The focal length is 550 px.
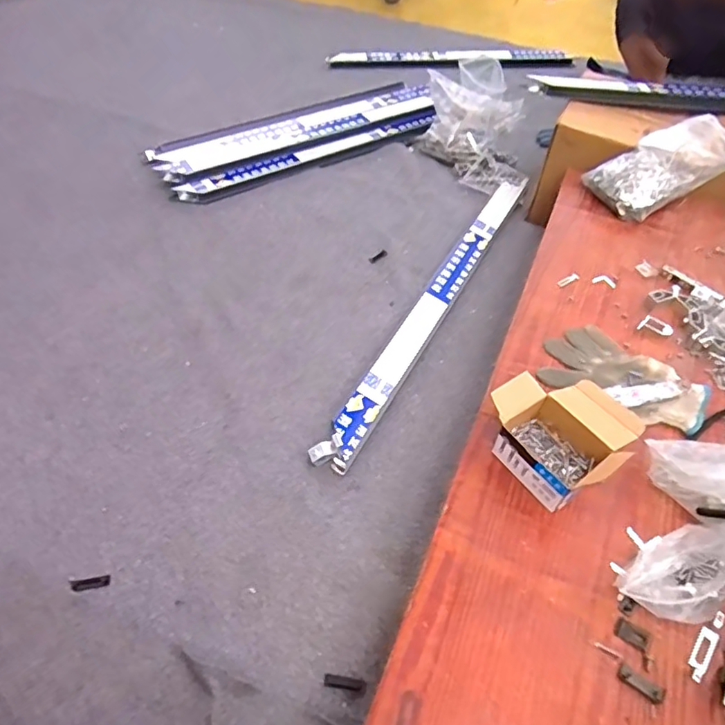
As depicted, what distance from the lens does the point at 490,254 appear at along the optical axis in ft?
4.051

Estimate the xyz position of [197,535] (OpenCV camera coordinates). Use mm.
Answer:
(-248, 260, 819)

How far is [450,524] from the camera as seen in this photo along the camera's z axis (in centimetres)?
65.7

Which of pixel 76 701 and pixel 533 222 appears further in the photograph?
pixel 533 222

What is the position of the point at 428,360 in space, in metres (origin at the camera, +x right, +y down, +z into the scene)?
(0.125, -0.005, 1.032)

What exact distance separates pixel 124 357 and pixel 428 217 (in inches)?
29.90

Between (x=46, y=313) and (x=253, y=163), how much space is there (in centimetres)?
61.7

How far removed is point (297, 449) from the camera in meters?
0.892

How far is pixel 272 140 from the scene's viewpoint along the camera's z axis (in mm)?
1440

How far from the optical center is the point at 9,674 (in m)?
0.682

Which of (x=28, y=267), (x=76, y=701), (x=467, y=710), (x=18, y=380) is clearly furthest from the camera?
(x=28, y=267)

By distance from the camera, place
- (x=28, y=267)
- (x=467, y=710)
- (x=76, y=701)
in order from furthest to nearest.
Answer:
(x=28, y=267) > (x=76, y=701) > (x=467, y=710)

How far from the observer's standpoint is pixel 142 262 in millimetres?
1190

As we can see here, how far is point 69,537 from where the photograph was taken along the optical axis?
800 mm

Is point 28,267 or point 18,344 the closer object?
point 18,344

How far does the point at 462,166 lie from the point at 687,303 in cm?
76.0

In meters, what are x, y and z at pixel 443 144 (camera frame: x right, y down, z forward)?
(0.223, -0.601, 1.506)

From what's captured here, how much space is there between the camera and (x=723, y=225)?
1070 mm

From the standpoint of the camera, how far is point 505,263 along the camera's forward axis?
1234 millimetres

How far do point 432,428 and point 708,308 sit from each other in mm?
483

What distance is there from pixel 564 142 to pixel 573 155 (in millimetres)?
40

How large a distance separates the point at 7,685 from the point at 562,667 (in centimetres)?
66.0

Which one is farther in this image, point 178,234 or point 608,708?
point 178,234
